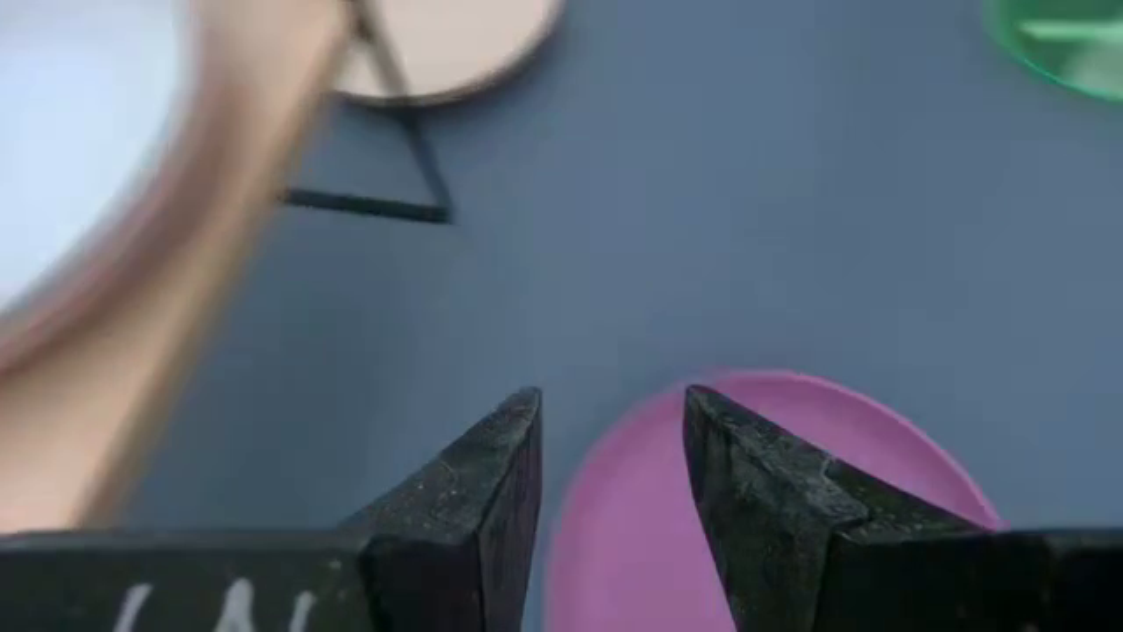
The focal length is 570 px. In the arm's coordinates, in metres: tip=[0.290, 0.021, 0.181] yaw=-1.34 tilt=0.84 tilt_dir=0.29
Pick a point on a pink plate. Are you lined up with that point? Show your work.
Pink plate: pixel (634, 581)
Spot straight below the gripper: (616, 540)
Error right in the picture ≈ 0.007 m
Error up in the picture ≈ -0.018 m
Picture right, in the arm's axes = (cos(yaw), sin(yaw)) = (cos(-1.34), sin(-1.34)) = (0.229, -0.973)
Picture up, in the arm's axes = (-sin(yaw), cos(yaw)) = (0.973, 0.229)
Move = error right * picture right + error up * picture up = 0.007 * (0.229, -0.973) + (-0.018) * (0.973, 0.229) = (-0.016, -0.011) m
Goal = tip + move = (0.290, 0.021) + (-0.016, -0.011) = (0.274, 0.010) m
Distance to move = sqrt((-0.016)^2 + (-0.011)^2) = 0.019 m
Lined up (within 0.02 m)? 0.019 < 0.02, so yes
